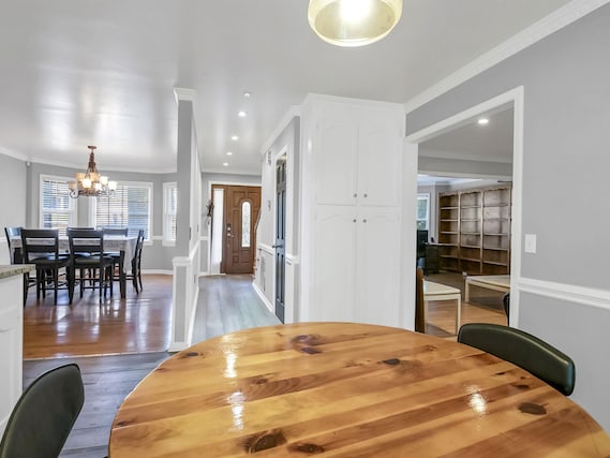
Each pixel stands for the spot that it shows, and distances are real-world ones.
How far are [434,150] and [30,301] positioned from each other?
6.54 metres

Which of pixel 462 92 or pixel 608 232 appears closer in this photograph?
pixel 608 232

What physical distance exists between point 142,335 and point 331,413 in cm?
323

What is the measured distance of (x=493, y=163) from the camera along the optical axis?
18.6 ft

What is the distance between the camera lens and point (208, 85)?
285 centimetres

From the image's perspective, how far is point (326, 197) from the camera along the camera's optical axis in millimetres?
3109

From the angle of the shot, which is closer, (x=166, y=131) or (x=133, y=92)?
(x=133, y=92)

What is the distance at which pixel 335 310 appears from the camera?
10.3 feet

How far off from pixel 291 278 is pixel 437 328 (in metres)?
1.95

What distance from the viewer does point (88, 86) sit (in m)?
2.92

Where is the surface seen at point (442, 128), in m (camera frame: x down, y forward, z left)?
(-0.90, 2.83, -1.22)

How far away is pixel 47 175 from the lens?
6293mm

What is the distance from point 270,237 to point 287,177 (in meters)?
1.37

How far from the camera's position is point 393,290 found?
3.28 metres

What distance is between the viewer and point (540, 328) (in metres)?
1.95

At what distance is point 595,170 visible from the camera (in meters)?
1.69

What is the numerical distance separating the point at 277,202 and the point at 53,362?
2.89m

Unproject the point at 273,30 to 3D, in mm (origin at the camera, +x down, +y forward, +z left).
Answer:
(-1292, 2053, 204)

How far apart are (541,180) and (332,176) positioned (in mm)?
1676

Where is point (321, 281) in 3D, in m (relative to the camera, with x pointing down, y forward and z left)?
(0.51, 3.08, -0.15)

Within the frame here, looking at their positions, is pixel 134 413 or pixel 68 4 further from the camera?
pixel 68 4

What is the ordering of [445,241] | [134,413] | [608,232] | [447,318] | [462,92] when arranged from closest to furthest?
[134,413] → [608,232] → [462,92] → [447,318] → [445,241]

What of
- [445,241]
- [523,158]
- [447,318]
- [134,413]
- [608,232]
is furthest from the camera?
[445,241]
